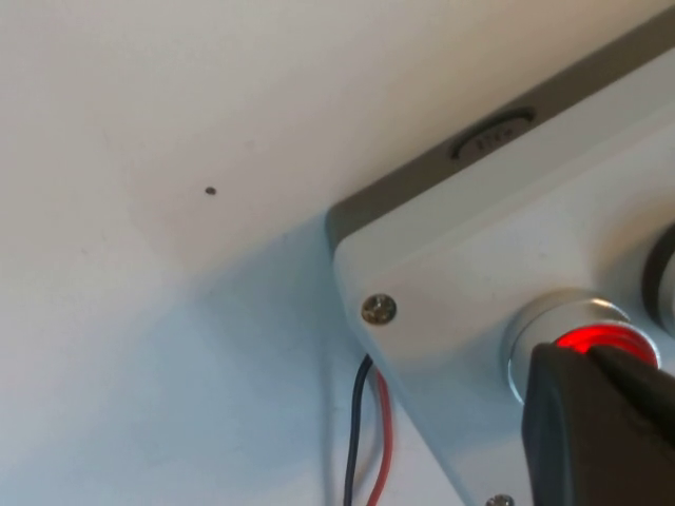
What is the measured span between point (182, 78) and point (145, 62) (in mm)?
10

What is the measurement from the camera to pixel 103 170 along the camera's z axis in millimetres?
174

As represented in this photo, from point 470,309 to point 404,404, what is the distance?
0.080ft

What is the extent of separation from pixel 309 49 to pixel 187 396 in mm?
109

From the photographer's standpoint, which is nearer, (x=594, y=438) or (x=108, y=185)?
(x=594, y=438)

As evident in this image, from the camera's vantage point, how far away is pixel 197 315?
0.189 m

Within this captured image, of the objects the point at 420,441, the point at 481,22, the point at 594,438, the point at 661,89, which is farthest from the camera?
the point at 420,441

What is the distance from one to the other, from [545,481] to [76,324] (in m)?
0.137

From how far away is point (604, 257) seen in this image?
0.390 feet

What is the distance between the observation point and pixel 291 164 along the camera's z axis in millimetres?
176

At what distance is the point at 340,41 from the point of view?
16.7 cm

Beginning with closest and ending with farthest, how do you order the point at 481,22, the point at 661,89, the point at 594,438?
the point at 594,438
the point at 661,89
the point at 481,22

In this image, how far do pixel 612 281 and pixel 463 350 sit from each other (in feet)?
0.099

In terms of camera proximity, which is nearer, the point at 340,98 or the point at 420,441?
the point at 340,98

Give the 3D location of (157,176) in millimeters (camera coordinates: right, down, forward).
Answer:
(-47, -23, 175)

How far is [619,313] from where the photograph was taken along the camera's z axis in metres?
0.119

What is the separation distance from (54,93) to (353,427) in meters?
0.129

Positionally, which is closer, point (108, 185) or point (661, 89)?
point (661, 89)

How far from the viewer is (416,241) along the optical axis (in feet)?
0.396

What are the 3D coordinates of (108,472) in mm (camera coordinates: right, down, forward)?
(-70, 67, 203)

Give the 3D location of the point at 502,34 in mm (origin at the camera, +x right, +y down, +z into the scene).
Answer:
(45, -60, 169)

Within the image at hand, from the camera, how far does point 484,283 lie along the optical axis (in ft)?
0.391

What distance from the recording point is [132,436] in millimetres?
200
